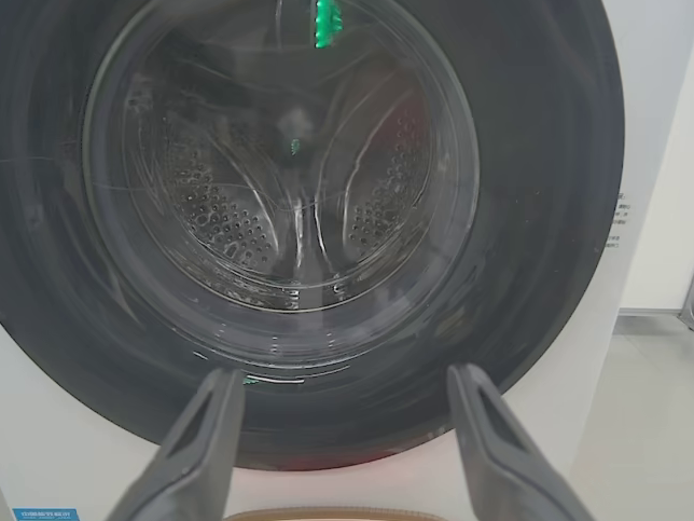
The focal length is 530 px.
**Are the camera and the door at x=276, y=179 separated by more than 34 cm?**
yes

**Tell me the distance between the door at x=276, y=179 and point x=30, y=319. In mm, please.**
They're about 220 mm apart.

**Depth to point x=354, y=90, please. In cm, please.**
Looks like 41.1 cm.

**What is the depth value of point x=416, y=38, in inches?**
Maybe 14.6 in.

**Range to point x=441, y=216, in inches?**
It's about 16.7 in away.

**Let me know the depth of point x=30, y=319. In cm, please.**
That's 39.2 cm.

